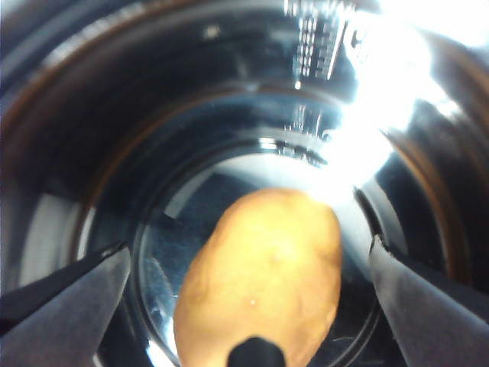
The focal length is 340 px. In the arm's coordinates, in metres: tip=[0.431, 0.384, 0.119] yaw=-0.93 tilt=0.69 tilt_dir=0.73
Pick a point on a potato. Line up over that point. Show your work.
Potato: pixel (263, 279)
Spot straight below the gripper: (250, 249)
Offset right in the image: about 0.005 m
Offset up in the image: about -0.012 m
Image right, in the arm's axes = (cos(yaw), sin(yaw)) = (cos(-0.93), sin(-0.93)) = (0.598, -0.802)
Image up, in the arm's axes = (-sin(yaw), cos(yaw)) = (0.802, 0.598)
Move = offset right * image right + offset up * image up = 0.005 * (0.598, -0.802) + (-0.012) * (0.802, 0.598) = (-0.007, -0.011) m
New position = tip + move = (0.431, 0.384) + (-0.007, -0.011) = (0.424, 0.373) m
Distance to move = sqrt((-0.007)^2 + (-0.011)^2) = 0.013 m
Lined up to begin with (within 0.02 m)? 0.013 < 0.02, so yes
